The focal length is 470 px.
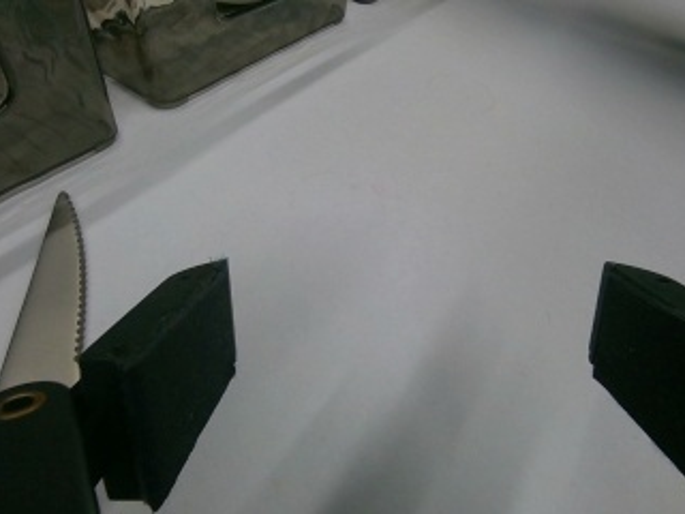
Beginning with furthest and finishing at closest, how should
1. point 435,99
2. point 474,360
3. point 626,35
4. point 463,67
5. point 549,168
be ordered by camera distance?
point 626,35
point 463,67
point 435,99
point 549,168
point 474,360

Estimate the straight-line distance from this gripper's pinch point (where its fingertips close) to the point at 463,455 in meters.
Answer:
0.063

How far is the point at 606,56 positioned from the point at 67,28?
0.335m

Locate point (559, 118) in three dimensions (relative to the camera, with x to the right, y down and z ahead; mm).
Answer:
(128, -81, 265)

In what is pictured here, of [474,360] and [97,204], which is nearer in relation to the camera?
[474,360]

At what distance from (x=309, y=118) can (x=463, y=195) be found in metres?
0.085

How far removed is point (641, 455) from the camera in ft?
0.478

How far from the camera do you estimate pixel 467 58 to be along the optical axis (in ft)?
0.962

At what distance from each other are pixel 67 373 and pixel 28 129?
0.294ft

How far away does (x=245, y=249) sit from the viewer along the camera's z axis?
0.177 m

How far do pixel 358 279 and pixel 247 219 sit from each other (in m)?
0.051

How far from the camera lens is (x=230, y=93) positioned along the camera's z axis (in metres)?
0.236

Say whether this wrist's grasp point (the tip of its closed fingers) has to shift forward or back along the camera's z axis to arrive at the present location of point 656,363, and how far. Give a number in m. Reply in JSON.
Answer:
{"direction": "back", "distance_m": 0.039}

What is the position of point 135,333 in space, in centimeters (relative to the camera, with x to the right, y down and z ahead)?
(-3.2, 1.2, 7.4)

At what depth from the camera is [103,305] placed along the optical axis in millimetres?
156

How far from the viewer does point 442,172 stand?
0.724 feet

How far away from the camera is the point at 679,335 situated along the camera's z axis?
0.069 meters

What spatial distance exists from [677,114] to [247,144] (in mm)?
274

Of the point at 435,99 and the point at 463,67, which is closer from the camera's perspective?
the point at 435,99

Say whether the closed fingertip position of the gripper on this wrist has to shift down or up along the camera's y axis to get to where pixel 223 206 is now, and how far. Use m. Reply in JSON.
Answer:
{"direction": "up", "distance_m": 0.028}

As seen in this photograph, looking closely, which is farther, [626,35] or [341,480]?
[626,35]

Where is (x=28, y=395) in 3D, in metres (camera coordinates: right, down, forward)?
(-0.043, 0.019, 0.066)

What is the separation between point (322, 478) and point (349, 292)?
0.211 ft

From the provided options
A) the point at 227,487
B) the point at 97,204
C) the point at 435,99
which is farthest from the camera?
the point at 435,99

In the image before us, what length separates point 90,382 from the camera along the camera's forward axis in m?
0.068

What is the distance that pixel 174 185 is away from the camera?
19.3 centimetres

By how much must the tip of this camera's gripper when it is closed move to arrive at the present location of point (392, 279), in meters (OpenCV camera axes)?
(0.002, 0.001, 0.065)
